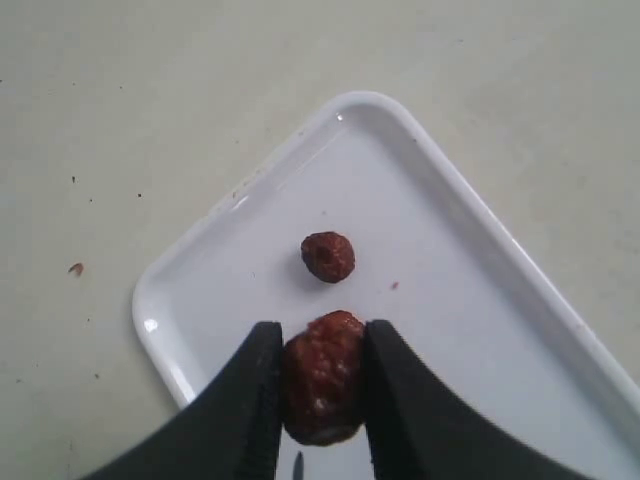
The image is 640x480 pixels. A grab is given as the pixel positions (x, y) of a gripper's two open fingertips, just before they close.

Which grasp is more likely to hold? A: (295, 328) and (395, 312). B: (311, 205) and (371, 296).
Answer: B

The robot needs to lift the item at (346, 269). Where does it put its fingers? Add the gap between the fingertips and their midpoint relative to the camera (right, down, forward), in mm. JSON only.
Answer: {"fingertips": [[321, 210], [342, 302]], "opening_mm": 47, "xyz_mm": [7, 18, 248]}

